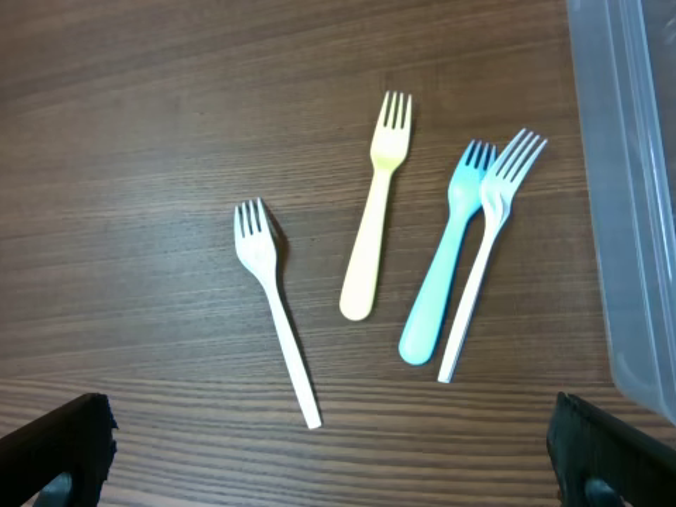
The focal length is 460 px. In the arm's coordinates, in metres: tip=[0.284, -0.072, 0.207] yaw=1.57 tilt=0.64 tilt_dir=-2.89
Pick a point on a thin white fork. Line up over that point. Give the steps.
Thin white fork: pixel (255, 247)
Going straight down, the gripper lands at: (390, 357)
Gap right in the picture ≈ -0.092 m
Gap up in the picture ≈ 0.074 m
Picture right, in the arm's axes = (cos(yaw), sin(yaw)) = (cos(1.57), sin(1.57)) = (0.001, 1.000)
Picture up, in the arm's axes = (-sin(yaw), cos(yaw)) = (-1.000, 0.001)
Move = gap right · picture right + gap up · picture up = -0.092 · (0.001, 1.000) + 0.074 · (-1.000, 0.001) = (-0.074, -0.092) m
New position = tip + move = (0.284, -0.072) + (-0.074, -0.092) = (0.210, -0.164) m
Distance to move = √((-0.074)² + (-0.092)²) = 0.118 m
Lined up before the move (within 0.02 m)? 0.118 ≥ 0.02, so no
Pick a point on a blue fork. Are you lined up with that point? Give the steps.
Blue fork: pixel (427, 311)
Going straight down, the gripper lands at: (390, 357)
Gap right in the picture ≈ 0.025 m
Gap up in the picture ≈ 0.030 m
Picture right, in the arm's axes = (cos(yaw), sin(yaw)) = (cos(1.57), sin(1.57)) = (0.001, 1.000)
Picture up, in the arm's axes = (-sin(yaw), cos(yaw)) = (-1.000, 0.001)
Move = gap right · picture right + gap up · picture up = 0.025 · (0.001, 1.000) + 0.030 · (-1.000, 0.001) = (-0.030, 0.025) m
New position = tip + move = (0.284, -0.072) + (-0.030, 0.025) = (0.254, -0.047) m
Distance to move = √((-0.030)² + 0.025²) = 0.039 m
Lined up (within 0.02 m)? 0.039 ≥ 0.02, so no
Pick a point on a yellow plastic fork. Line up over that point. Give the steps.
Yellow plastic fork: pixel (393, 126)
Going straight down, the gripper lands at: (390, 357)
Gap right in the picture ≈ 0.005 m
Gap up in the picture ≈ 0.161 m
Picture right, in the arm's axes = (cos(yaw), sin(yaw)) = (cos(1.57), sin(1.57)) = (0.001, 1.000)
Picture up, in the arm's axes = (-sin(yaw), cos(yaw)) = (-1.000, 0.001)
Move = gap right · picture right + gap up · picture up = 0.005 · (0.001, 1.000) + 0.161 · (-1.000, 0.001) = (-0.161, 0.005) m
New position = tip + move = (0.284, -0.072) + (-0.161, 0.005) = (0.123, -0.067) m
Distance to move = √((-0.161)² + 0.005²) = 0.161 m
Lined up before the move (within 0.02 m)? 0.161 ≥ 0.02, so no
